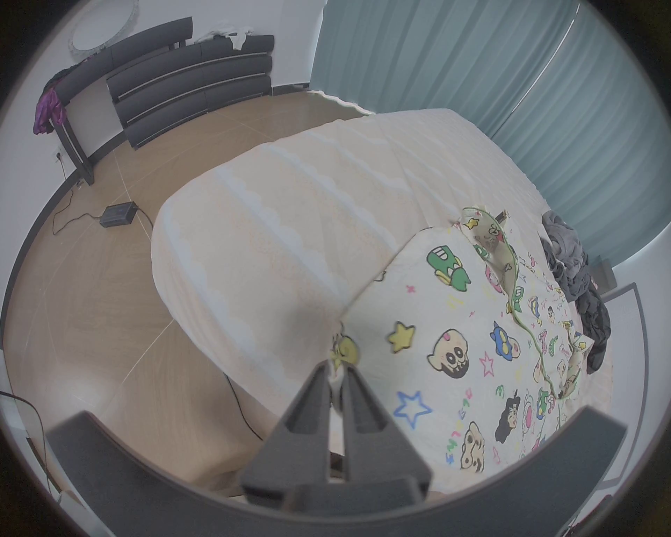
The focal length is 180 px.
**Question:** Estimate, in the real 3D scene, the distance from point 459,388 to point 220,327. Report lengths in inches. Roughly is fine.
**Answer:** about 8 inches

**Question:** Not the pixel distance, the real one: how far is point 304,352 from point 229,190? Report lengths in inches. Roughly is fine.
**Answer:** about 7 inches

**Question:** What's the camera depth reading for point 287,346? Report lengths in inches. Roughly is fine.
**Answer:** about 5 inches

